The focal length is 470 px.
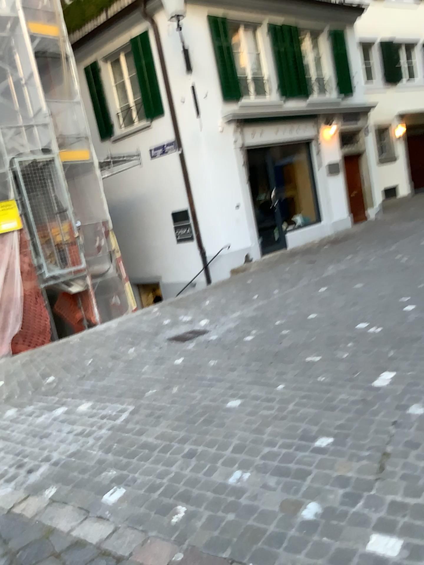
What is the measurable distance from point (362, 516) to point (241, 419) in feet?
3.77

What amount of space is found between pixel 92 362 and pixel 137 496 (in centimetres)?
266

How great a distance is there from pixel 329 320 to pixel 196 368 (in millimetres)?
1485

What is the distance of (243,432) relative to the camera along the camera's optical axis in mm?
2818

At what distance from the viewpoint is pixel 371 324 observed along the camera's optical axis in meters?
4.32

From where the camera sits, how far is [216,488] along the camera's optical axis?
2.34m

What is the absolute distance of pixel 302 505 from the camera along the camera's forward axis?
2.07 meters

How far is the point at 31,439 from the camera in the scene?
3.40 m

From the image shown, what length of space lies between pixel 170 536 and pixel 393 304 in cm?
346

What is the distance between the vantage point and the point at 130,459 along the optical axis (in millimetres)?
2811

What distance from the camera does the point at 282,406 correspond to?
3.06m

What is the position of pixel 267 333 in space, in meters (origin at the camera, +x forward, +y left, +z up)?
(4.77, -0.57, -0.58)

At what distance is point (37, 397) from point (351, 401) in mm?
2798

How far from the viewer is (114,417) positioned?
11.4 ft

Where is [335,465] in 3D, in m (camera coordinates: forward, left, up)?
(2.30, -0.61, -0.93)

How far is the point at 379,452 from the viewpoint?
233cm

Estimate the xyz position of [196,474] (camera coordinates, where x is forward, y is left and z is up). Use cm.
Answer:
(249, 8, -105)
